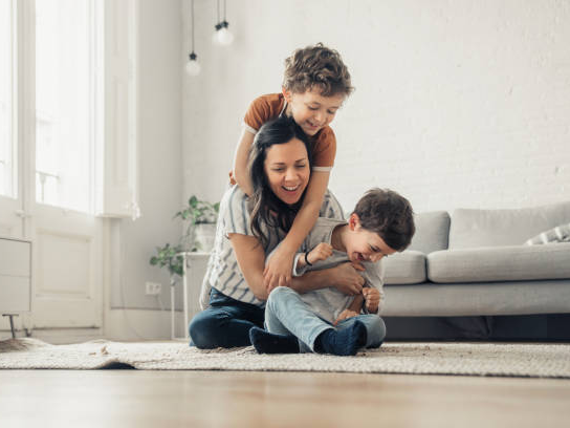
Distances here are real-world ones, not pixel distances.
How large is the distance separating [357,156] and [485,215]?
1.14 meters

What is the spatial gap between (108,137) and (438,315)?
8.16ft

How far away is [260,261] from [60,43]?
3.11 m

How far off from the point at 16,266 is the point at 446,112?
9.75ft

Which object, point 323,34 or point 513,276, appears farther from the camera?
point 323,34

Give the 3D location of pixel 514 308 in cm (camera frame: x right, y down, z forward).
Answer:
(110, 45, 315)

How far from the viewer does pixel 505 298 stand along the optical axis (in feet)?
10.4

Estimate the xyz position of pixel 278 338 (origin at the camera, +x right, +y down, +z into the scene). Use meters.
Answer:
(-0.02, 0.30, 1.63)

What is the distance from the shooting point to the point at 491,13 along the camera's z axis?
14.6 feet

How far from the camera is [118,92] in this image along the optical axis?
4.56m

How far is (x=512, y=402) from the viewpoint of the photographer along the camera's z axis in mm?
676

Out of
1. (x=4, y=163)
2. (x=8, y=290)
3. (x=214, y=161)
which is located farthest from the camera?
(x=214, y=161)

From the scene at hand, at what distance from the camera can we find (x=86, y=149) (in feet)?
14.5

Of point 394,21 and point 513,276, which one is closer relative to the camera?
point 513,276

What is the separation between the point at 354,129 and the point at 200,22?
5.59ft

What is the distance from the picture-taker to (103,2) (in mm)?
4540

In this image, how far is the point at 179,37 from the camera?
5.55m

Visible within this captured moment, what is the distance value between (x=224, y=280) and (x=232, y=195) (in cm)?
27

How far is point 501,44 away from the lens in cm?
441

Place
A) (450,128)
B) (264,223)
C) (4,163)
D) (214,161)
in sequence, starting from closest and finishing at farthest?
(264,223), (4,163), (450,128), (214,161)

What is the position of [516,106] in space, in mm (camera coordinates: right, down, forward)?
(1519, -706, 4323)

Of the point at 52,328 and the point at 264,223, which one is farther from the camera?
the point at 52,328

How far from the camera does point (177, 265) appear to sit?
15.7ft
